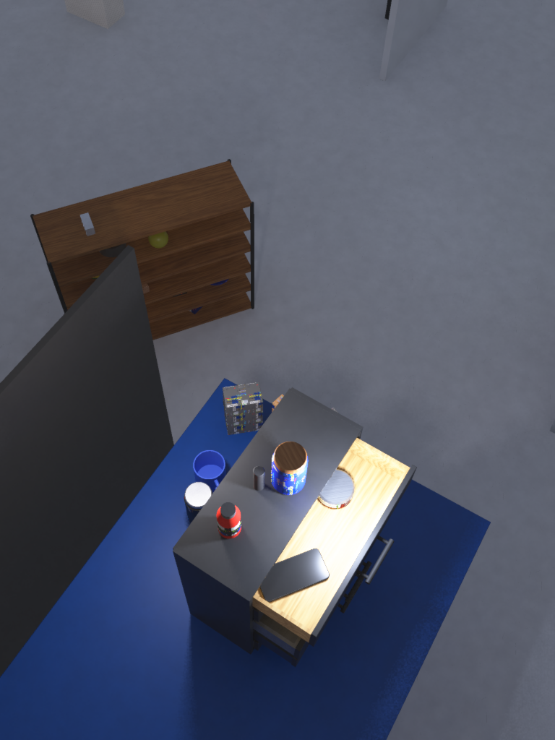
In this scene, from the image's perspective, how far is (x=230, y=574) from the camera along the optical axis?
5.075ft

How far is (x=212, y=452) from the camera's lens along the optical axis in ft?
7.004

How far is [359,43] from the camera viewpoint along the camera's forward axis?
4.521 meters

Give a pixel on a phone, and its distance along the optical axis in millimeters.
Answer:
(294, 574), 1637 millimeters

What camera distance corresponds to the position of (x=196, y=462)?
7.025ft

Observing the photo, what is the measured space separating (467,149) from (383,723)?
10.106 feet

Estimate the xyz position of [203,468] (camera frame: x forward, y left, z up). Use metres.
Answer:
(2.200, 0.209, -0.278)

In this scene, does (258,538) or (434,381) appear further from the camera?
(434,381)

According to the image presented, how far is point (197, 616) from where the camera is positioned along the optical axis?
1.959 meters

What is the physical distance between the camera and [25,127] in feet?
13.427

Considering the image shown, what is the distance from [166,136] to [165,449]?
73.21 inches

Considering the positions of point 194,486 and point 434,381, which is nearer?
point 194,486

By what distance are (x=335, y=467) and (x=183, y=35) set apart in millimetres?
3634

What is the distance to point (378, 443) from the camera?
10.448 feet

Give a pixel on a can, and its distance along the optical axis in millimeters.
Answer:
(337,491), 1709 millimeters

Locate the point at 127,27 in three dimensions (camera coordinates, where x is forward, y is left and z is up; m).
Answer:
(4.549, 0.875, 2.001)

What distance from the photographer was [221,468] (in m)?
2.201

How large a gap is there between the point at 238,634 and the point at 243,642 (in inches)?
1.88

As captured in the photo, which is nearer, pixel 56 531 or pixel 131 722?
pixel 131 722
